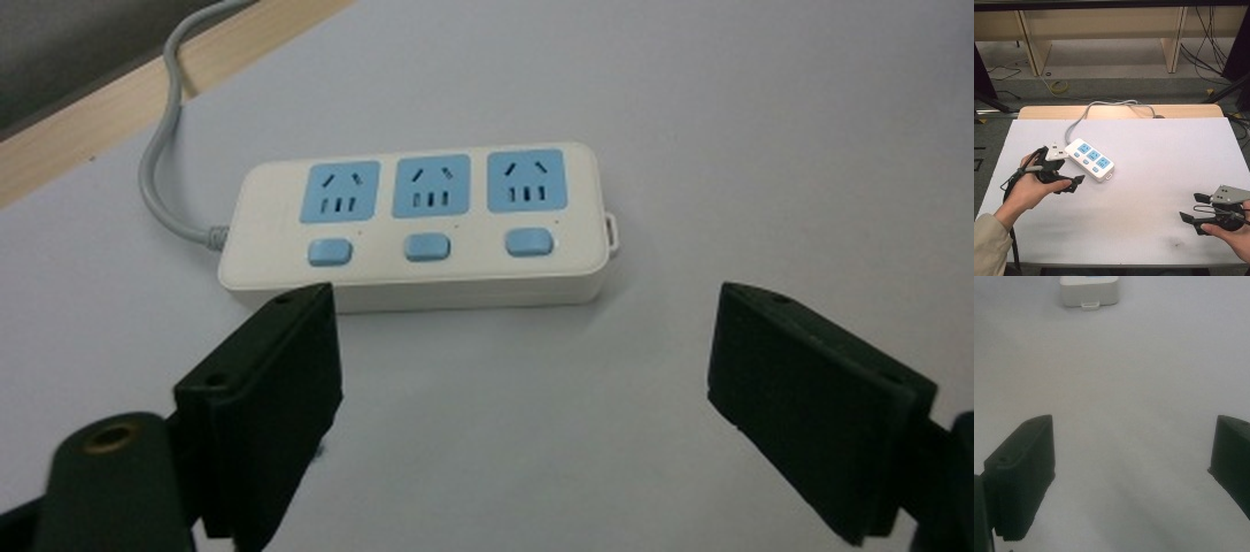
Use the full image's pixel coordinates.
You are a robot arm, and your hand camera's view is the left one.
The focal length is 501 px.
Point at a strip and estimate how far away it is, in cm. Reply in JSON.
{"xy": [418, 223], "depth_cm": 21.4}
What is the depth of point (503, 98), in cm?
29.3
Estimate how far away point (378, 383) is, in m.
0.214
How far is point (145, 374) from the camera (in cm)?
22.4
